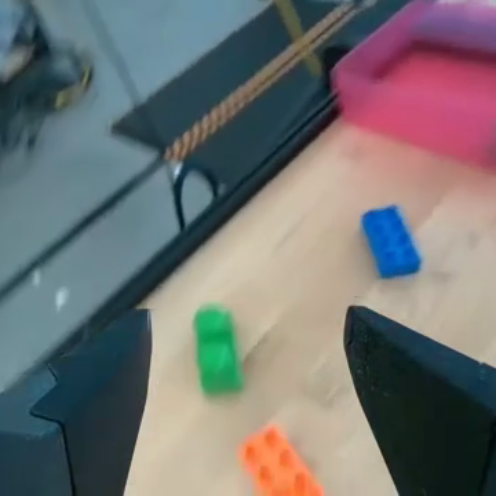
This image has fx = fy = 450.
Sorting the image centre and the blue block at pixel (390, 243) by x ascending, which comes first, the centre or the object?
the centre

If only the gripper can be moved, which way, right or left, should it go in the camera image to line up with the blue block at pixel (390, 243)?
right

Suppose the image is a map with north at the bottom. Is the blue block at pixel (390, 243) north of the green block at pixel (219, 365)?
no

